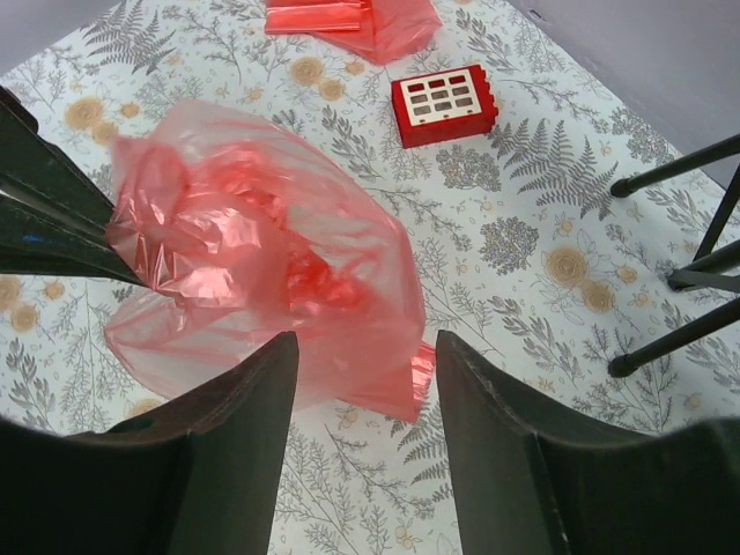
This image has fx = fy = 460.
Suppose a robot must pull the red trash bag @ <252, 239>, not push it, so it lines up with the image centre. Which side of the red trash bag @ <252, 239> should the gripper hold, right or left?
Right

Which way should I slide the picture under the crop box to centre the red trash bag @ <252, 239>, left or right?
Right

